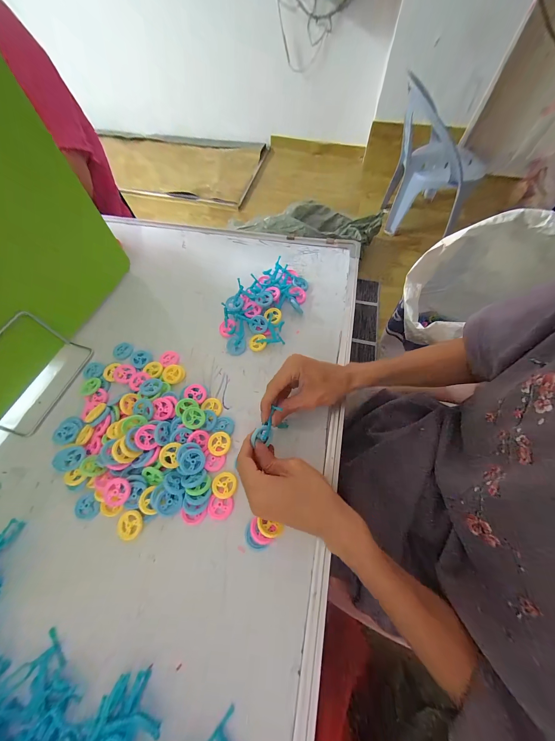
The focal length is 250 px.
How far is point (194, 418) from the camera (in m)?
0.321
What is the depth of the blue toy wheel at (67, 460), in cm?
30.4
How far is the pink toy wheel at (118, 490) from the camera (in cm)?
28.2
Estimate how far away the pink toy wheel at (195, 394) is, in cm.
34.9
